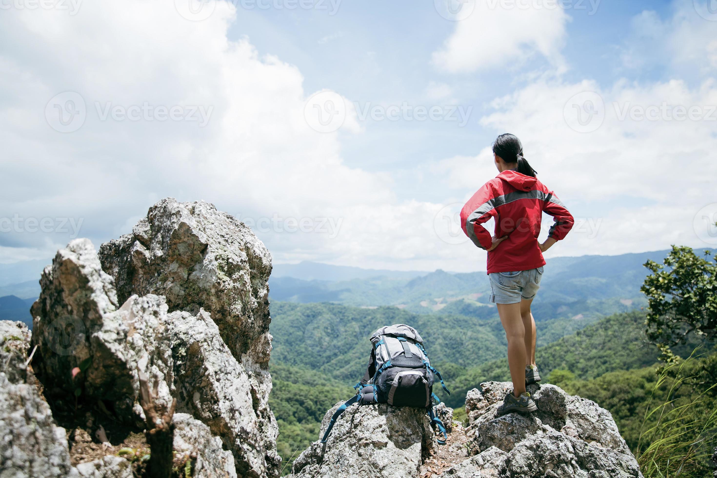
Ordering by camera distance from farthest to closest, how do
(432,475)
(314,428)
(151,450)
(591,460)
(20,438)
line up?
(314,428) > (432,475) > (591,460) > (151,450) > (20,438)

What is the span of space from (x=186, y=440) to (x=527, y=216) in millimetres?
4644

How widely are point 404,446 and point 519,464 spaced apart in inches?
57.1

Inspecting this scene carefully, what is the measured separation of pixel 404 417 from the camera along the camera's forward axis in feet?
16.3

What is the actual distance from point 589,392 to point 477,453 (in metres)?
47.1

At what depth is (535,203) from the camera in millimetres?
4902

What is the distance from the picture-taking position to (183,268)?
4.66m

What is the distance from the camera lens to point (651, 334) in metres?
12.5

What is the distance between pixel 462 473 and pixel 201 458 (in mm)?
2866

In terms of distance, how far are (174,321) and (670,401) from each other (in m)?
5.54

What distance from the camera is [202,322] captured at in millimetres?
4168

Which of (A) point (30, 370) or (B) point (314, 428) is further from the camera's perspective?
(B) point (314, 428)

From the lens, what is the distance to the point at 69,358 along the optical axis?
9.02 feet

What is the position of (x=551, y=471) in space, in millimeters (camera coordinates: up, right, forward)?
(-2494, 2077, 3760)

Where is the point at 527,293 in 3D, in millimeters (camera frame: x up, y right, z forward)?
(-774, 2397, 4965)

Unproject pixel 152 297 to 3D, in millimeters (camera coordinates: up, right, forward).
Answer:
(-601, -2127, 3617)

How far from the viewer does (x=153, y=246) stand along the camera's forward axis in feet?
15.6

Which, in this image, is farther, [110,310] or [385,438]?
[385,438]

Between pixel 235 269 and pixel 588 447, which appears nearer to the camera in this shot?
pixel 588 447

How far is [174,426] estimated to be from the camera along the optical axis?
2.89m

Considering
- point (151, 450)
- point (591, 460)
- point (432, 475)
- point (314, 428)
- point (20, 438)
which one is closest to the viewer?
point (20, 438)

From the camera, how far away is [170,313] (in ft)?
14.0

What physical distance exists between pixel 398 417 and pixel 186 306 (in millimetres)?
3240
